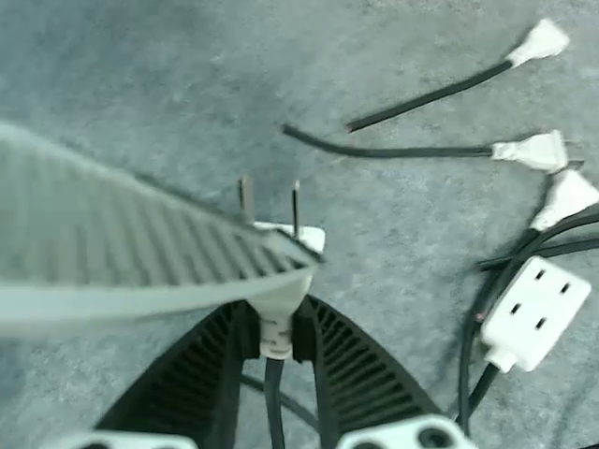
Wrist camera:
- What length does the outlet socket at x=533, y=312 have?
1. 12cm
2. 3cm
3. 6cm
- 3
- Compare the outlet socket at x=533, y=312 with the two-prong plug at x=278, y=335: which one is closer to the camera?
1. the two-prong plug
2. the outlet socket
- 1
